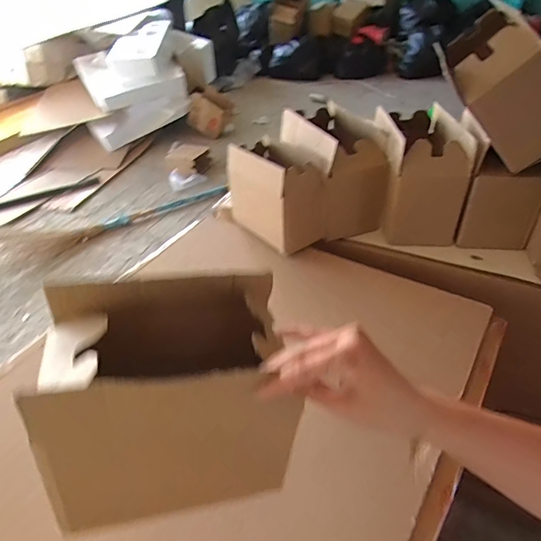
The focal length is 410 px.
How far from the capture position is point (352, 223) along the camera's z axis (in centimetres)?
89.0

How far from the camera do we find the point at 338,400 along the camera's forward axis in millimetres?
314

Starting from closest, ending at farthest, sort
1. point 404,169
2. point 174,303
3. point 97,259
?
point 174,303, point 404,169, point 97,259

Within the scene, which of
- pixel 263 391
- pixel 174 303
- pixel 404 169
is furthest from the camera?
pixel 404 169

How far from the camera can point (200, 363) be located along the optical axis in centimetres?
44.6

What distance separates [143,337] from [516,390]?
2.878 feet

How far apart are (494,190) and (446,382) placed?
14.40 inches

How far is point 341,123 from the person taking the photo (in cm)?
95.1

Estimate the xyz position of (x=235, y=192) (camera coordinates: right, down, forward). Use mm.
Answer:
(-79, -176, 941)

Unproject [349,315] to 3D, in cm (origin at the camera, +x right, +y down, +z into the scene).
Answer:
(15.3, 8.6, 80.2)

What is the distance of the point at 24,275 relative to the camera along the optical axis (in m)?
2.10

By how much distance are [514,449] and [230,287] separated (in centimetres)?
28.3

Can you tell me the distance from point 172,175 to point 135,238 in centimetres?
62.4

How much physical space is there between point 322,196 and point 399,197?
0.494ft

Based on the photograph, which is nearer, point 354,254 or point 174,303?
point 174,303

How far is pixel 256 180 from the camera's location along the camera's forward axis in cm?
84.8

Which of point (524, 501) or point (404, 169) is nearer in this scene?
point (524, 501)

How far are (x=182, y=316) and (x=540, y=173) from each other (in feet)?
2.34

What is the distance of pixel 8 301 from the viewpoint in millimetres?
2014

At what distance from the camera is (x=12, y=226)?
244.2cm

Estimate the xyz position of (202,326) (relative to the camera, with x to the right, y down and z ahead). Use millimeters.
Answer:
(-72, 59, 438)

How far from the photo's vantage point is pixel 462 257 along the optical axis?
0.84m

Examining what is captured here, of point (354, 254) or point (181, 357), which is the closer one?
point (181, 357)
